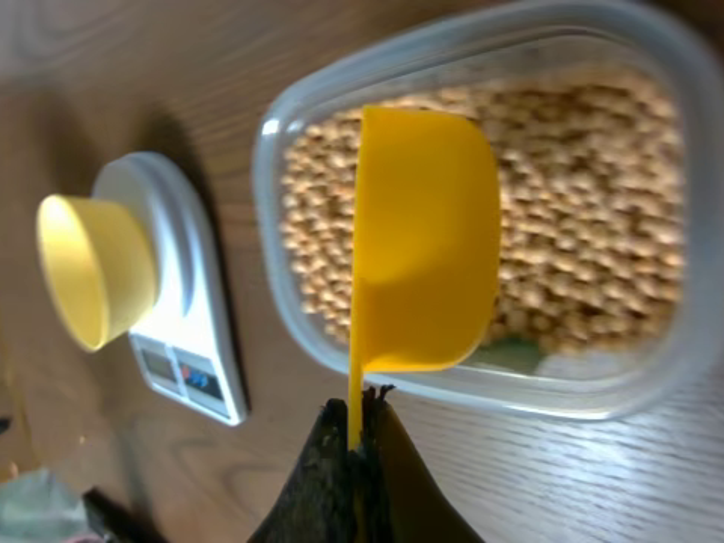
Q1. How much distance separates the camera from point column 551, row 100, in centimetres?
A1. Looks like 16.5 centimetres.

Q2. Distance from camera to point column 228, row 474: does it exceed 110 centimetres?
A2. no

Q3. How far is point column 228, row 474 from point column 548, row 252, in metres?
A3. Somewhere around 0.388 metres.

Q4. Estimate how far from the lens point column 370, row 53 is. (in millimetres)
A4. Close to 162 millimetres.

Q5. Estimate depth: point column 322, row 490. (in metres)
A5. The depth is 0.065 metres.

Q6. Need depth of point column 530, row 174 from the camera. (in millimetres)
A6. 168 millimetres from the camera.

